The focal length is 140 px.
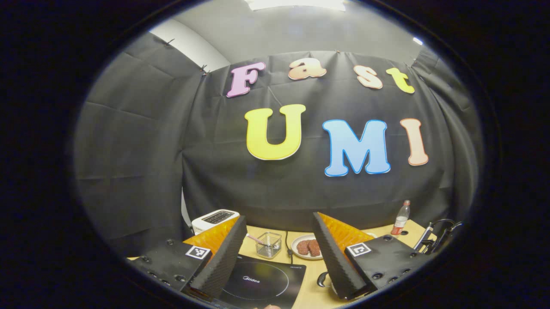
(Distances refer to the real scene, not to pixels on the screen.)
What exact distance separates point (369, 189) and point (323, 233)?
0.662 meters

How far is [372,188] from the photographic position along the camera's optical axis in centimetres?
56.8

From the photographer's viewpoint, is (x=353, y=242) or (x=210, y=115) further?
(x=210, y=115)

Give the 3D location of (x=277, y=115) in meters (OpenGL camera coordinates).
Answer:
(0.012, 0.273, -0.762)

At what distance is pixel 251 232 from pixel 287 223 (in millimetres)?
212

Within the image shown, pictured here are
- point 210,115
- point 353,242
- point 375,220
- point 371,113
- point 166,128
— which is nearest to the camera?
point 353,242

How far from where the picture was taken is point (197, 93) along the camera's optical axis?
952 mm

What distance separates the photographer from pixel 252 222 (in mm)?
734

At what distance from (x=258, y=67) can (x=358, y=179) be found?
112.5 centimetres

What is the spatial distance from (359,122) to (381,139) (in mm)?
164

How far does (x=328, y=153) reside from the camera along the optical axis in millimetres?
662

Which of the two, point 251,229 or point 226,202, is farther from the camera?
point 226,202

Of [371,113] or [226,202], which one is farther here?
[226,202]

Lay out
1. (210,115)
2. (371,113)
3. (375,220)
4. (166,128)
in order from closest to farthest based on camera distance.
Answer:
1. (375,220)
2. (371,113)
3. (166,128)
4. (210,115)

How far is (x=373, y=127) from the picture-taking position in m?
0.608

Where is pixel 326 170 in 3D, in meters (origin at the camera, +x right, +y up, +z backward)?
(0.259, -0.074, -0.655)

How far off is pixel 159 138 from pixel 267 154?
73.0cm

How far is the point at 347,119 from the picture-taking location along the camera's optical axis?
0.662 m

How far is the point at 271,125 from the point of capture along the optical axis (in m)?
0.763

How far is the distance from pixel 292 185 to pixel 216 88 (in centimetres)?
101.9

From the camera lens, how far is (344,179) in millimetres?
624

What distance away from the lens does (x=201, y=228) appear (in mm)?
399

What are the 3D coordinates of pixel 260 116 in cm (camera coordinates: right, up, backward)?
(-8.6, 26.9, -77.4)
